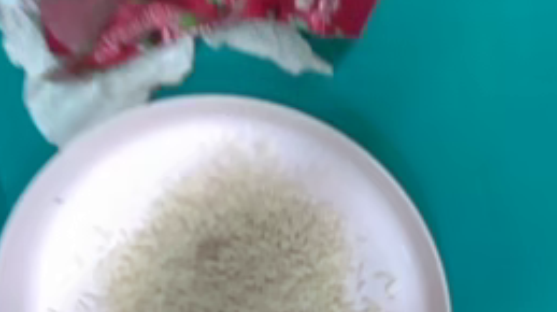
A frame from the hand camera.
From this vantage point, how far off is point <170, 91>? Approx. 11.7 inches.
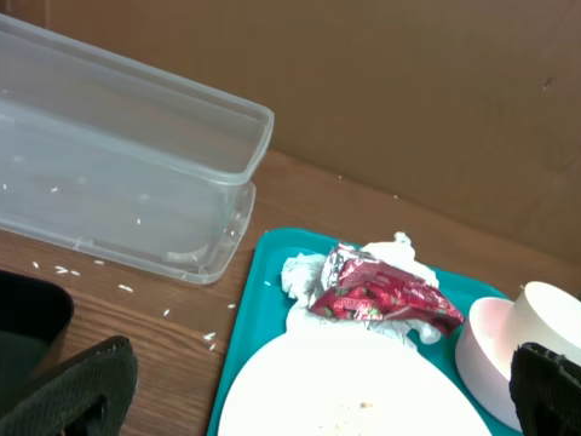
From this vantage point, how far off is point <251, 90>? Approx. 22.9 inches.
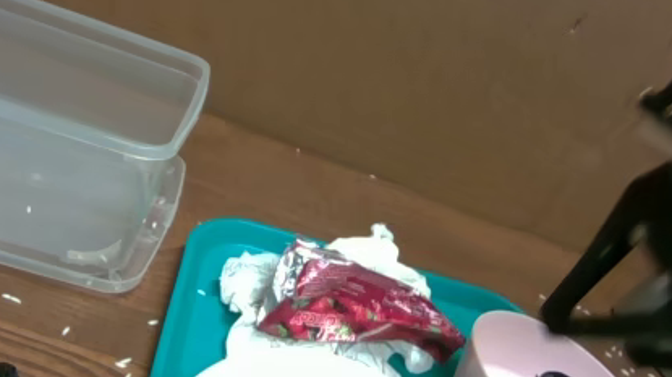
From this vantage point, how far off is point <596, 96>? Approx. 23.5 inches.
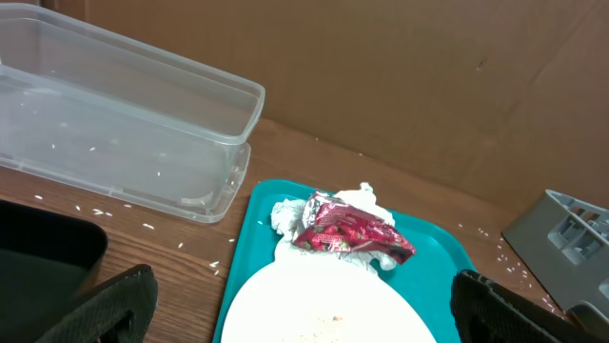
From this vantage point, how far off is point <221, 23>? Approx. 21.2 inches.
